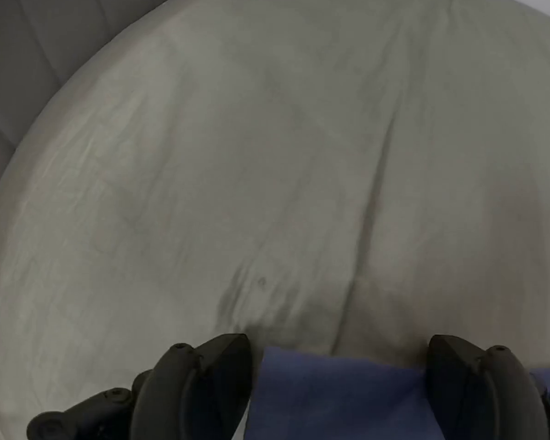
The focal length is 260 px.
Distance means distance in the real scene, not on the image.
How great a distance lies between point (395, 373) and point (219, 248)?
0.094 meters

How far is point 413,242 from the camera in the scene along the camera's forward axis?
100 millimetres

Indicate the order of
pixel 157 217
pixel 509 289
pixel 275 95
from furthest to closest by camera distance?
pixel 275 95 > pixel 157 217 > pixel 509 289

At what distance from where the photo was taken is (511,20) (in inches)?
7.31

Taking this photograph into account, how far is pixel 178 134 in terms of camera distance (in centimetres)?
16.5

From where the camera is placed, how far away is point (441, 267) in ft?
0.302

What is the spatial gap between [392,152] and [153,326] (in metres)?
0.147

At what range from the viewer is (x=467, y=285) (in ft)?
0.282

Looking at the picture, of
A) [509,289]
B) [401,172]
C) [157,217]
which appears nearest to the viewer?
[509,289]

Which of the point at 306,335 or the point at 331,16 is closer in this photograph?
the point at 306,335

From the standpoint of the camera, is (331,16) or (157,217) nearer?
(157,217)

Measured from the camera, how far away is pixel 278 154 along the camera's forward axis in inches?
5.38

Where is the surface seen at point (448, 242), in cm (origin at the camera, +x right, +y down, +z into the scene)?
(7.5, 1.0, 9.6)

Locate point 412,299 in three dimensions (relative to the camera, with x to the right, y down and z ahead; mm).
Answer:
(53, 32, 90)

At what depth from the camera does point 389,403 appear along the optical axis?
0.085m

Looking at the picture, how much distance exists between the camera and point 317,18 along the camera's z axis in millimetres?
213

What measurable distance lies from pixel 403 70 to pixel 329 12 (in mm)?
136

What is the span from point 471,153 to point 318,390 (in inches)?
5.59

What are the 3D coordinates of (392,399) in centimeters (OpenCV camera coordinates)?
(4.5, 7.7, 8.5)

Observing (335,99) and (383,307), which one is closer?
(383,307)

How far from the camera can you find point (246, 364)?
10.1cm

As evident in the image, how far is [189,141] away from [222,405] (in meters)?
0.143

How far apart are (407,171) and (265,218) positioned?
0.073 m
